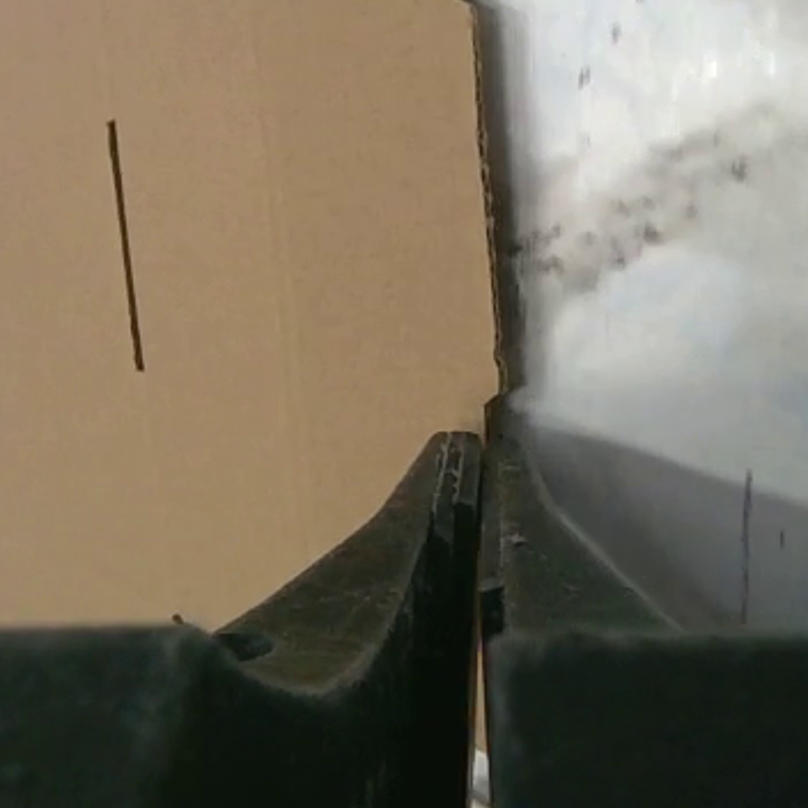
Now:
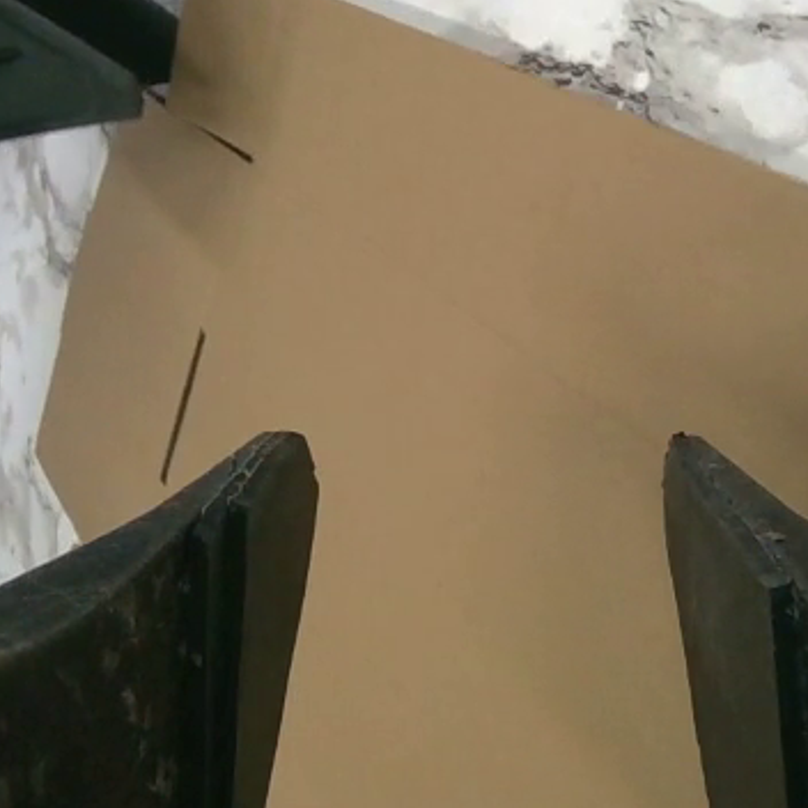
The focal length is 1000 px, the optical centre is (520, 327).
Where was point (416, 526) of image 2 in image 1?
[23, 267]
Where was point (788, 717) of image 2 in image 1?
on the gripper
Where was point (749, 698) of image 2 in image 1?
on the gripper
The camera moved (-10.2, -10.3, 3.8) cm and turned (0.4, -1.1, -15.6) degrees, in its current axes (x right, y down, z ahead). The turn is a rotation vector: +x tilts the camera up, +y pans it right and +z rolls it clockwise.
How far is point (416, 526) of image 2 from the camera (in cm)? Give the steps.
In image 1: (23, 267)
Lens distortion: small
With the camera's turn undone = (23, 267) rotated by (-0.4, 1.1, 15.6) degrees = (80, 147)
Parallax in y = 147 − 526 = -379 px
Pixels from centre = 147 − 327 = -180 px
Depth = (focal length × move down − pixels from centre × move ahead) / parallax = (1000 × (-10.3) − (-180) × 3.8) / (-379) = (-10300 − (-684)) / (-379) = -9616 / (-379) = 25.4 cm
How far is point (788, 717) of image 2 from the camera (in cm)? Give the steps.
In image 1: it moves with the camera, so can't triangulate
Estimated depth ≈ 7.8 cm
